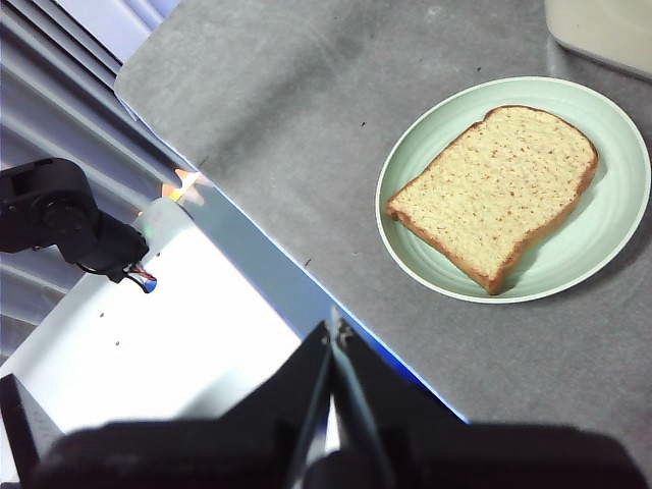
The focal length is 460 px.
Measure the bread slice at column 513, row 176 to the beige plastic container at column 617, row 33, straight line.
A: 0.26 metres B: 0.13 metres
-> B
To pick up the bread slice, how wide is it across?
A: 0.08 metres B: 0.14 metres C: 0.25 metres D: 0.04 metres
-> B
